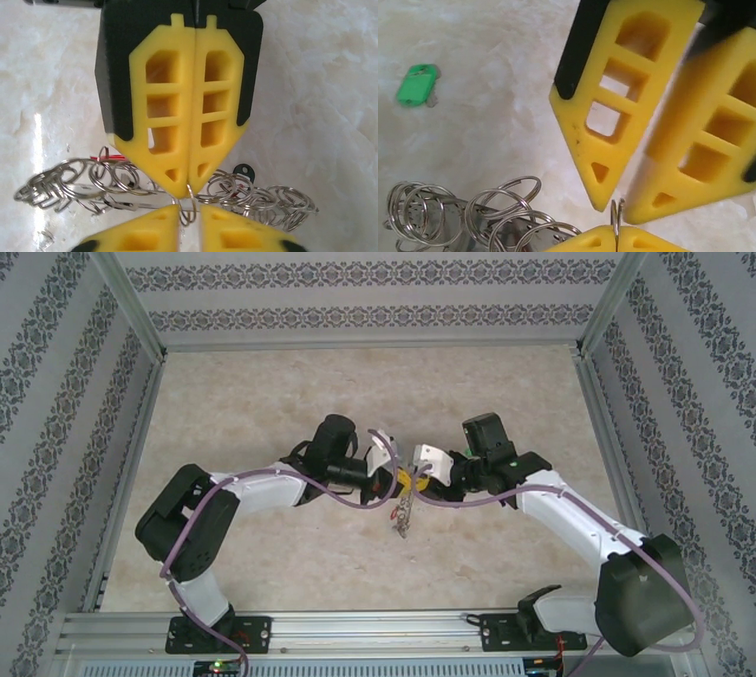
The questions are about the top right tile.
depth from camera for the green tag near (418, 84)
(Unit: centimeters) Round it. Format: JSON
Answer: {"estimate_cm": 27}
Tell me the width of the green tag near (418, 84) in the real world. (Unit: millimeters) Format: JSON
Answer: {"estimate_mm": 27}
